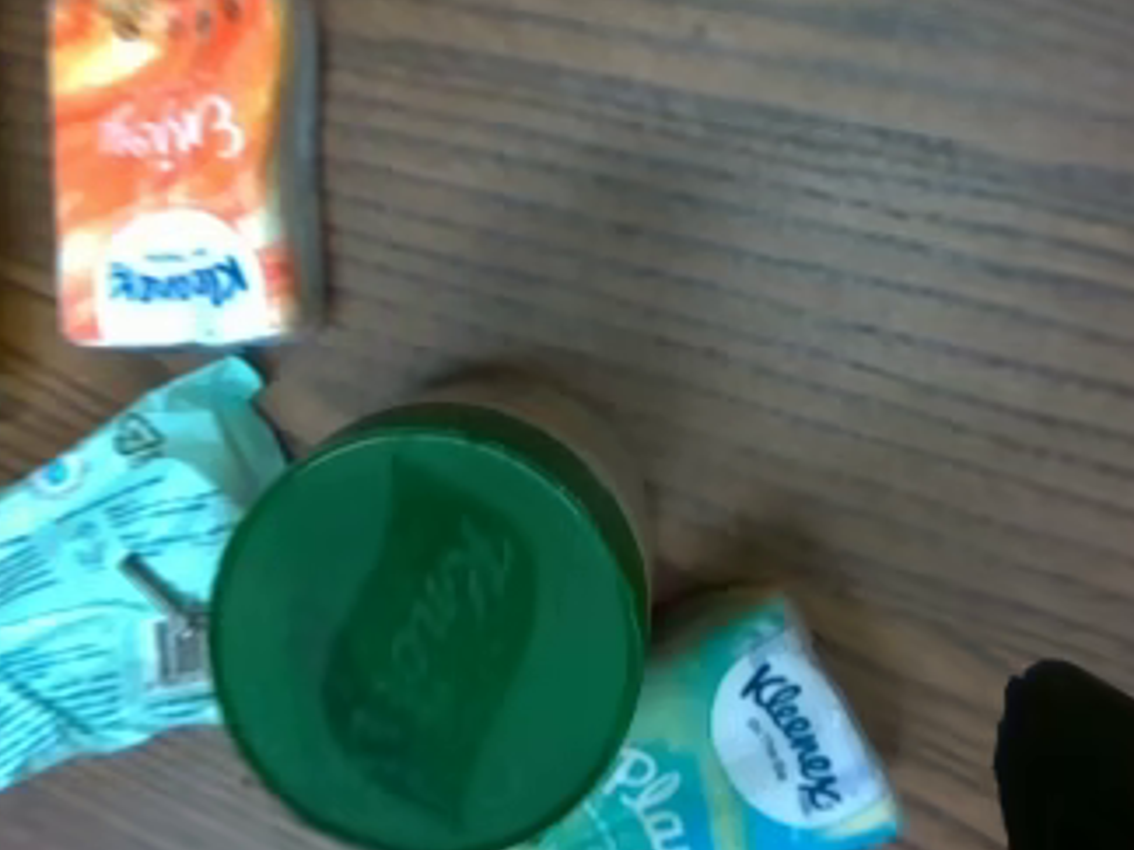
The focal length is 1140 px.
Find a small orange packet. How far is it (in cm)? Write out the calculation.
Location: (180, 54)
Edge pixels: (56, 166), (311, 160)
Span in pixels = sqrt((311 - 56)^2 + (166 - 160)^2) = 255 px
True span: about 5.2 cm
Depth = focal length * true span / span in pixels = 1140 * 5.2 / 255 = 23.2 cm
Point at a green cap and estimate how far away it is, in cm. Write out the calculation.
Location: (428, 606)
Edge pixels: (280, 479), (589, 788)
Span in pixels = sqrt((589 - 280)^2 + (788 - 479)^2) = 437 px
True span: about 6.3 cm
Depth = focal length * true span / span in pixels = 1140 * 6.3 / 437 = 16.4 cm
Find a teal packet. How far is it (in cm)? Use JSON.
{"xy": [33, 585], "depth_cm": 23.7}
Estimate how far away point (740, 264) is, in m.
0.24
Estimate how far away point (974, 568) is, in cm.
23.6
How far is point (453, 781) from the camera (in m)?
0.17
